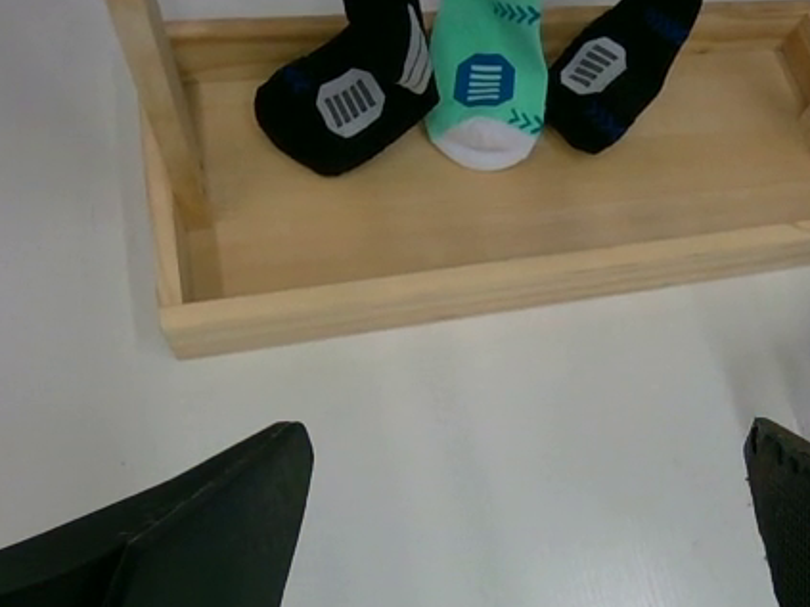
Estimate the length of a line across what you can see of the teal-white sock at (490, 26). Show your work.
Real size ≈ 7.8 cm
Endpoints: (436, 25), (537, 27)
Size in pixels = √((537 - 436)² + (27 - 25)²) = 101 px
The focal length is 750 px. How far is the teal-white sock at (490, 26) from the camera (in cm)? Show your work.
Distance from the camera = focal length × real size / size in pixels = 750 × 7.8 / 101 = 57.9 cm
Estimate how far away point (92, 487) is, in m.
0.443
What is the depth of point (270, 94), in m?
0.531
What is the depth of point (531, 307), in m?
0.546
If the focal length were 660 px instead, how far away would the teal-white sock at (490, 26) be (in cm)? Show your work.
Distance from the camera = focal length × real size / size in pixels = 660 × 7.8 / 101 = 51.0 cm
